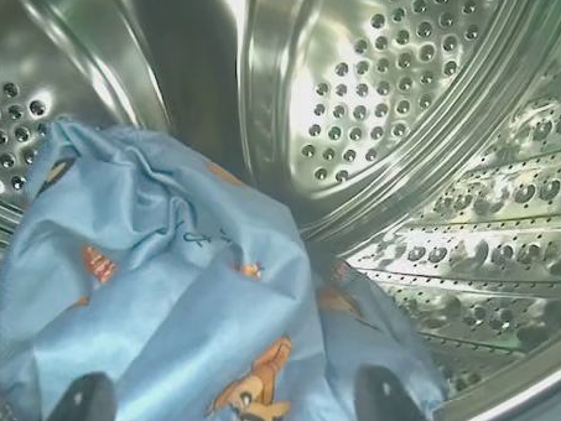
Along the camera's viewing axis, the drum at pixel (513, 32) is 0.424 meters out.
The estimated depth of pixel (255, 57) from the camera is 0.402 meters.
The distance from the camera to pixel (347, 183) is 0.469 meters.
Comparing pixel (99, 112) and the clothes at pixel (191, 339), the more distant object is pixel (99, 112).
